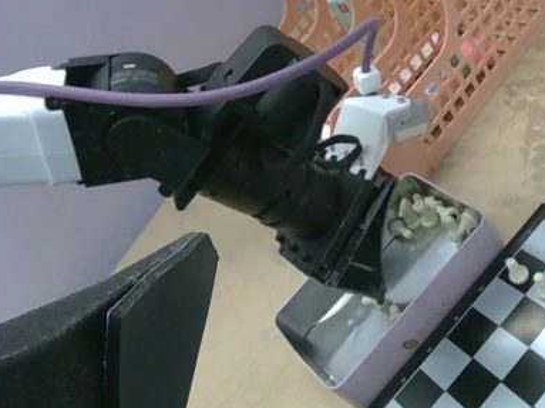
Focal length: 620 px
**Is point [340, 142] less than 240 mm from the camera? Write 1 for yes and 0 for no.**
0

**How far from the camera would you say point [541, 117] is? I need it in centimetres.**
57.7

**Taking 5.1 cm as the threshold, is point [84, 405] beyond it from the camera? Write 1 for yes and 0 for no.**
1

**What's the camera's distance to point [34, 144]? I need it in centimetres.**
37.3

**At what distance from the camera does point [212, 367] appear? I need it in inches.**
26.1

